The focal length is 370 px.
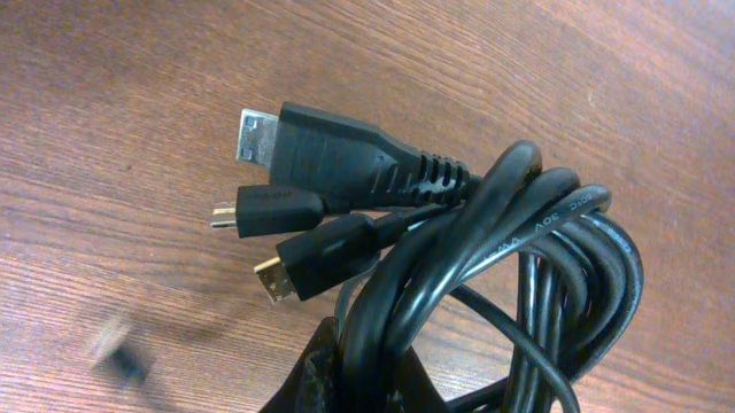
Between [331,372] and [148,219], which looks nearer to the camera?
[331,372]

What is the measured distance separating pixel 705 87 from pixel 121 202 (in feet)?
1.650

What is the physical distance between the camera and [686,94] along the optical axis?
35.1 cm

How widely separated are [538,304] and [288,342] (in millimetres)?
155

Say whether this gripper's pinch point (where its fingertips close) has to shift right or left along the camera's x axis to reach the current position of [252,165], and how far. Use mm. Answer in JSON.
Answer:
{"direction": "left", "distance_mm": 67}

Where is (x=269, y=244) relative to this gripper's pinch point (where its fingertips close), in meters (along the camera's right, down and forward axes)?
(-0.057, -0.012, 0.122)

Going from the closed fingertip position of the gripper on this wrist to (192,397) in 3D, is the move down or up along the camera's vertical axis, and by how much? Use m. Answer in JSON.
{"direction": "down", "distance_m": 0.069}

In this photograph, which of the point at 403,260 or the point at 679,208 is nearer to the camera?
the point at 403,260

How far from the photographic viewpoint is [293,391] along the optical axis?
0.202ft

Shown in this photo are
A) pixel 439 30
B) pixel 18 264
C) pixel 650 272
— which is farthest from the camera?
pixel 650 272

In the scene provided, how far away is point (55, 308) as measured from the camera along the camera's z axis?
0.183m

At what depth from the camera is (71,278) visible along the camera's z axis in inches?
7.31

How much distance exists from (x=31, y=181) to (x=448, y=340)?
0.253 metres

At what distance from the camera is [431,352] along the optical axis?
246mm

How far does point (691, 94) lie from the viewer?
35.4cm

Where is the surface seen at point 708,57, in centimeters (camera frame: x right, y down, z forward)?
(33.6, -14.8, 36.5)

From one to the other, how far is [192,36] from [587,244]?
0.736 feet

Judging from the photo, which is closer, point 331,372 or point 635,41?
point 331,372

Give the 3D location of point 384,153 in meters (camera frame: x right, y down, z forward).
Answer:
(0.004, -0.013, 0.091)

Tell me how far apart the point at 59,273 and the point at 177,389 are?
84mm

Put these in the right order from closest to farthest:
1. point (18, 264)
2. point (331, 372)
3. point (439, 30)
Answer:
point (331, 372) < point (18, 264) < point (439, 30)

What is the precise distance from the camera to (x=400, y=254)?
0.079m

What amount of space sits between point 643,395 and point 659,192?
174mm

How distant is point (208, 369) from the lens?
203mm

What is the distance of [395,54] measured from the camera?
0.834 feet

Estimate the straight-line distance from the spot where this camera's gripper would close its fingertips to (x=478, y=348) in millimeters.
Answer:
191

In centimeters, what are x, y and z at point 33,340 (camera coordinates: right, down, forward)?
(-16.2, 6.4, 17.9)
